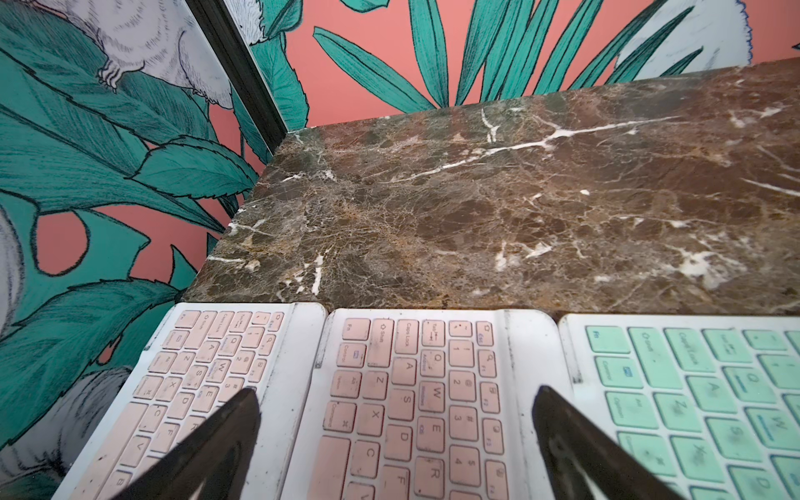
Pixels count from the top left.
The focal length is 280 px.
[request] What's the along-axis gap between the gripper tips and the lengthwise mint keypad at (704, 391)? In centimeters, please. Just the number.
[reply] 2.8
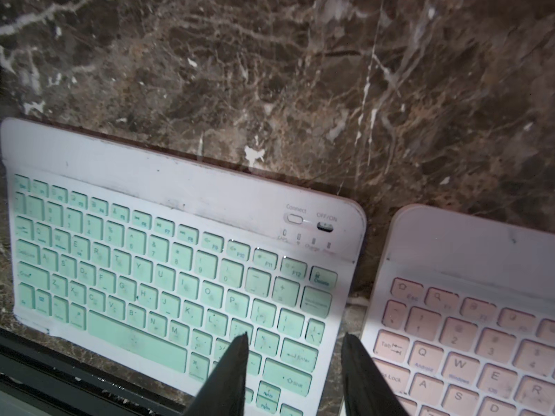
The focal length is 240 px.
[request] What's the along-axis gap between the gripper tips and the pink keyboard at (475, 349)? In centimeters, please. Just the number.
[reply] 1.5
